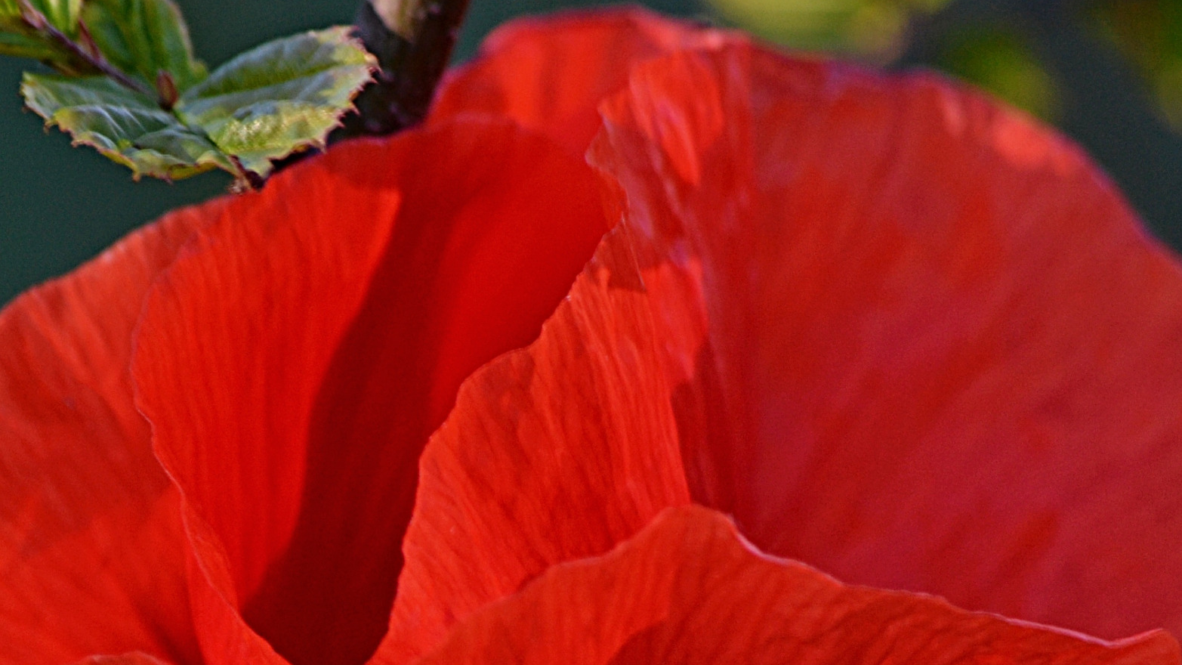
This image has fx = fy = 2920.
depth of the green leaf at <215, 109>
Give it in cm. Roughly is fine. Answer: Approx. 13 centimetres.
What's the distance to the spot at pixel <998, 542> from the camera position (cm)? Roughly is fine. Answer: Approx. 14 centimetres.
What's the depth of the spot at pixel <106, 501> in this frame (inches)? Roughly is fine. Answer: Approx. 5 inches.
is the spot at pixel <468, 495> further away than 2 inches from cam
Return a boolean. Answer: True
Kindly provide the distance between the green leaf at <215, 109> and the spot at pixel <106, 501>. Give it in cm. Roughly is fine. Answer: Approx. 2 centimetres.
